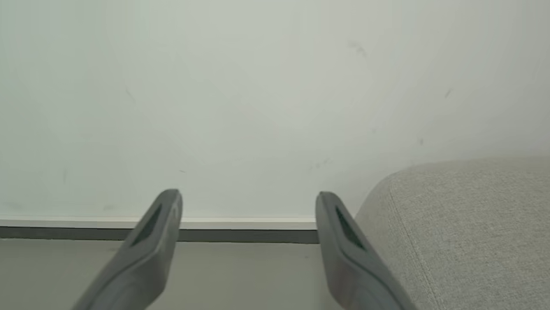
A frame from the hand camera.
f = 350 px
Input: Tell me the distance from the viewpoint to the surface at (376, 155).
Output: About 27.2 inches from the camera.
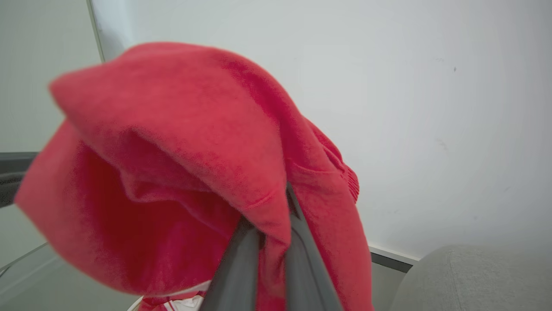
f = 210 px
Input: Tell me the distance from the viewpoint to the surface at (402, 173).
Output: About 21.4 inches from the camera.
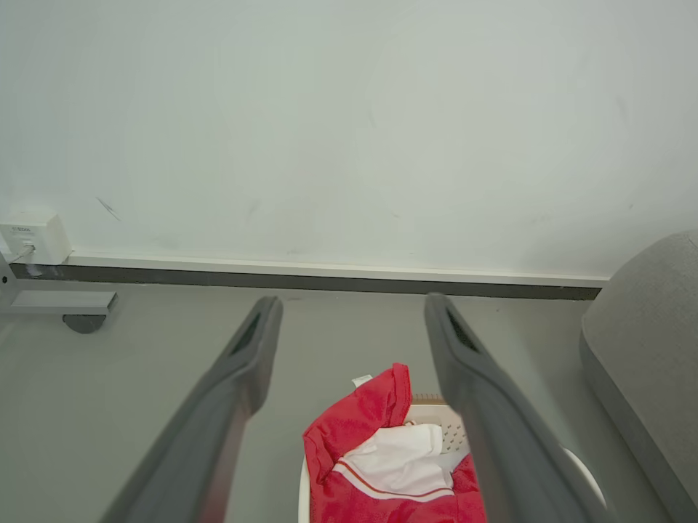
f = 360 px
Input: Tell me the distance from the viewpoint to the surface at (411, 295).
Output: About 32.6 inches from the camera.
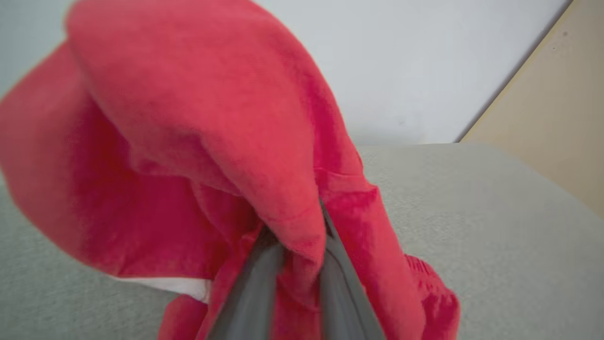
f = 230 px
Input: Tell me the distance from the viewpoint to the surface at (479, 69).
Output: About 21.6 inches from the camera.
